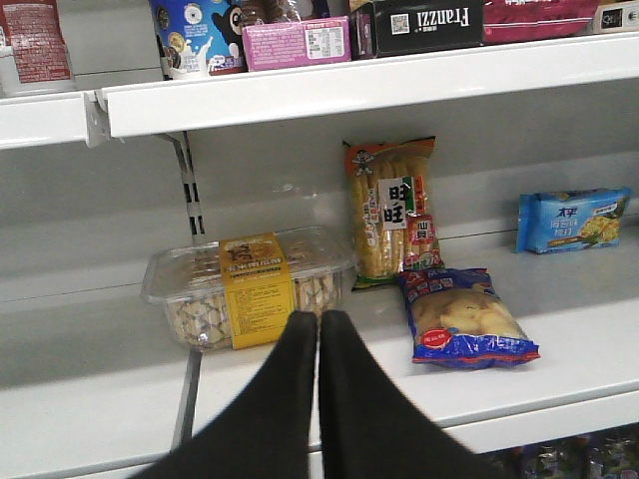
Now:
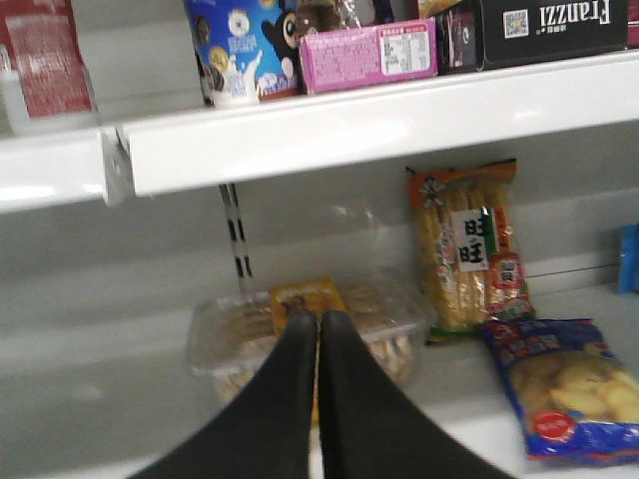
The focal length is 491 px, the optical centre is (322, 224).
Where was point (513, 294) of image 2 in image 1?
[426, 249]
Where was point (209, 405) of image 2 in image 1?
[165, 339]
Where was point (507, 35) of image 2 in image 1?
[394, 32]
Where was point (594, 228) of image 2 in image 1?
[499, 197]
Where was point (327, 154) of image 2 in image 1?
[255, 115]
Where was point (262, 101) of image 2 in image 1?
[212, 76]
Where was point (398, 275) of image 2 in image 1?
[331, 232]
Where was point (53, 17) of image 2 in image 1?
[41, 5]
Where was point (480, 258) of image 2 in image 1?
[401, 219]
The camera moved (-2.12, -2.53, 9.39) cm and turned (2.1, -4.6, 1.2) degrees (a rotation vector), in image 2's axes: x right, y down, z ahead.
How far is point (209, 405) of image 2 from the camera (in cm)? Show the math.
Match in image 1: (165, 339)
Lens distortion: small
Without the rotation = (165, 339) rotated by (-2.1, 4.6, -1.2) degrees = (209, 358)
Shift in y = 358 − 405 = -47 px
Pixels from centre = 358 − 224 = 134 px
Depth = (focal length × move down − pixels from centre × move ahead) ÷ shift = (491 × (-2.53) − 134 × 9.39) ÷ (-47) = (-1242.23 − 1258.26) ÷ (-47) = -2500.49 ÷ (-47) = 53.2 cm
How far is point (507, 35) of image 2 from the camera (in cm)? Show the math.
Match in image 1: (394, 32)
Lens distortion: small
Without the rotation = (394, 32) rotated by (-2.1, 4.6, -1.2) degrees = (430, 48)
Shift in x = 430 − 507 = -77 px
Pixels from centre = 430 − 322 = 108 px
Depth = (focal length × move right − pixels from centre × move ahead) ÷ shift = (491 × (-2.12) − 108 × 9.39) ÷ (-77) = (-1040.92 − 1014.12) ÷ (-77) = -2055.04 ÷ (-77) = 26.7 cm
